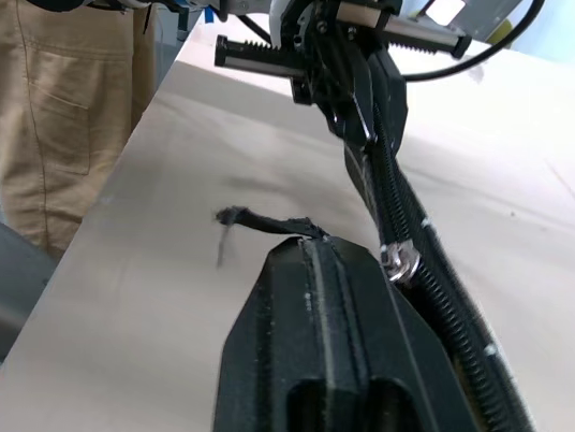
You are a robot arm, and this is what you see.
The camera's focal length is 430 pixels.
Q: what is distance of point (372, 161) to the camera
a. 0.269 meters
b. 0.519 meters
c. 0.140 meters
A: c
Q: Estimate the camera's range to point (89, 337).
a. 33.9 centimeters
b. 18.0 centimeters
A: b
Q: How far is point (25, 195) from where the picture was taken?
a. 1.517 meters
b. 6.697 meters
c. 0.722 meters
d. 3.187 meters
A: c
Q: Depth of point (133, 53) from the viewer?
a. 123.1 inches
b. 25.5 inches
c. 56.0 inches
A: b
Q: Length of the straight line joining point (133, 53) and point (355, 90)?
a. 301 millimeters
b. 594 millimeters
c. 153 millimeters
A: b
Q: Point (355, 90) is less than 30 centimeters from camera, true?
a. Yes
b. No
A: a
